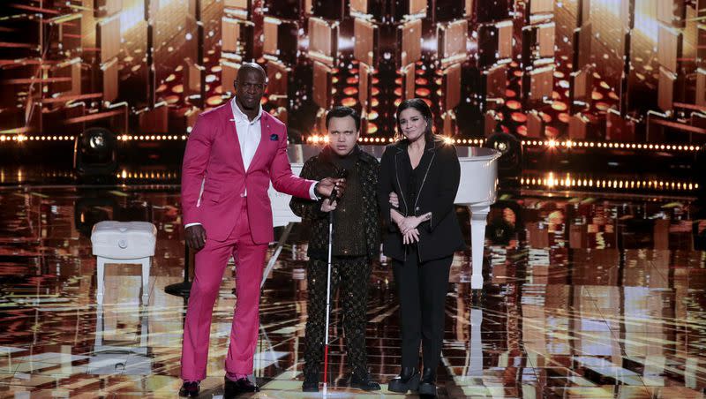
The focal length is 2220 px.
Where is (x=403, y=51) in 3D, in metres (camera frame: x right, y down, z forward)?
(0.68, -1.99, 29.89)

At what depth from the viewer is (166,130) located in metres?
30.5

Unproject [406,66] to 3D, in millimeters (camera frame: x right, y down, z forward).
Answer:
(721, -1794, 29937)

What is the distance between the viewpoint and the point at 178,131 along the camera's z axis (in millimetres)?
30531

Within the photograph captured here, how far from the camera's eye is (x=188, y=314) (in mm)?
8508

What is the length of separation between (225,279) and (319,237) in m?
5.34

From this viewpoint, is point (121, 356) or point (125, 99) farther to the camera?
point (125, 99)

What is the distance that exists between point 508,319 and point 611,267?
11.7 ft

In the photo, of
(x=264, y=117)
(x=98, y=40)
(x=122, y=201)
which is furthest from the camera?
(x=98, y=40)

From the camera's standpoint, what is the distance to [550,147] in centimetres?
3030

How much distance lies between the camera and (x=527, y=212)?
2122 centimetres

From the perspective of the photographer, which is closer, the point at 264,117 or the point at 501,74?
the point at 264,117

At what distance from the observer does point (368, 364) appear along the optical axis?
9937mm

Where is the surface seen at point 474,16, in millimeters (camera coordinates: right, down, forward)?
(1628, -2457, 29734)

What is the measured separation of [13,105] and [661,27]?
880 cm

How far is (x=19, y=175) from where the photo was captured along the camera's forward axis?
88.3 feet

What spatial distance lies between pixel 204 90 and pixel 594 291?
56.7ft

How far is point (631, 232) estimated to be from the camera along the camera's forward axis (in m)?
18.9

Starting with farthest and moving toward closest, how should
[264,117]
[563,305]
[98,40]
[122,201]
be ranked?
[98,40] > [122,201] > [563,305] > [264,117]

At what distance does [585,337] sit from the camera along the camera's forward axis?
11.0 m

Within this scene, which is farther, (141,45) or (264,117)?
(141,45)

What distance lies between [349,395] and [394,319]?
3.07m

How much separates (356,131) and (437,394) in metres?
1.11
